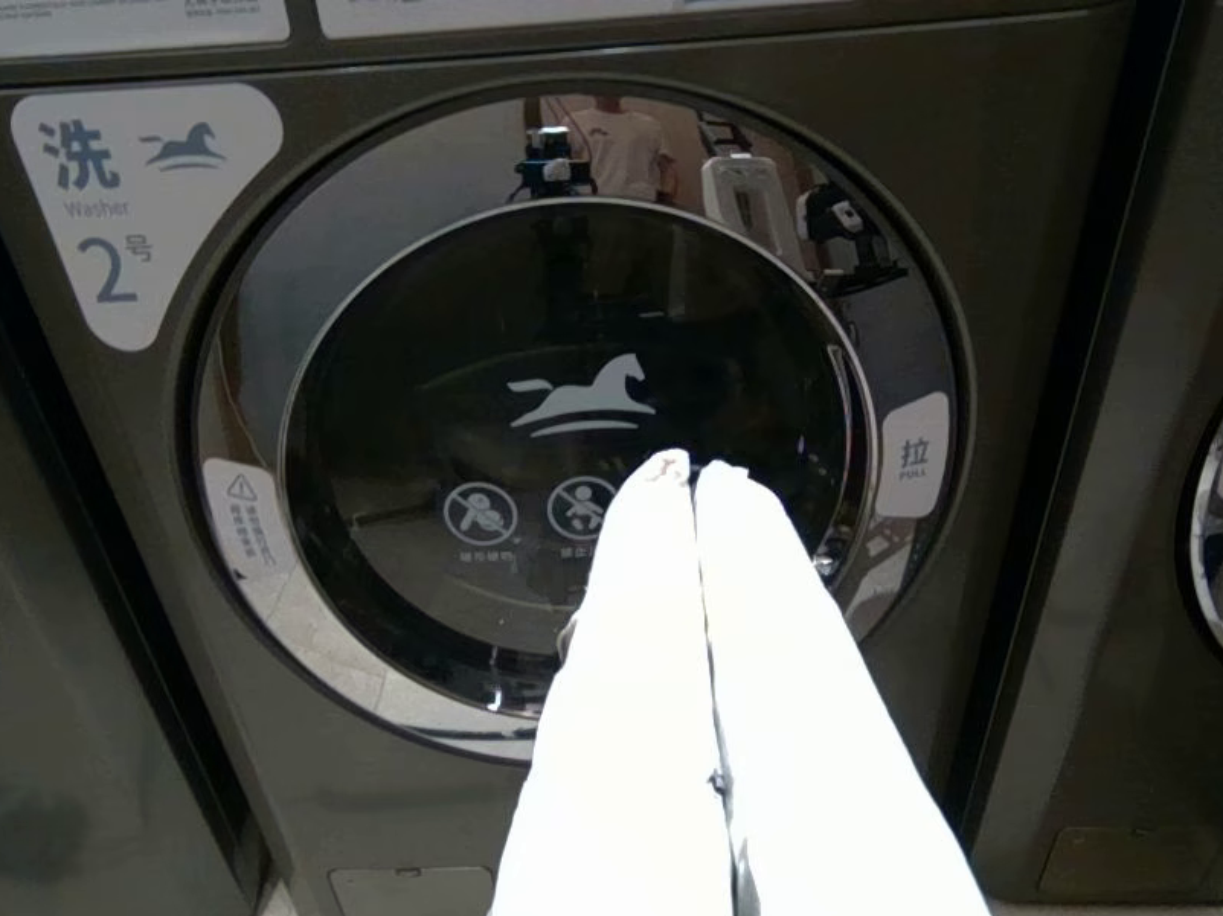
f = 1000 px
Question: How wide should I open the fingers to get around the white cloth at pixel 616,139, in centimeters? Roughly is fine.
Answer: 5 centimeters

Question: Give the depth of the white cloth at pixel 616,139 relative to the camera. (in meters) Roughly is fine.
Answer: 0.56 meters

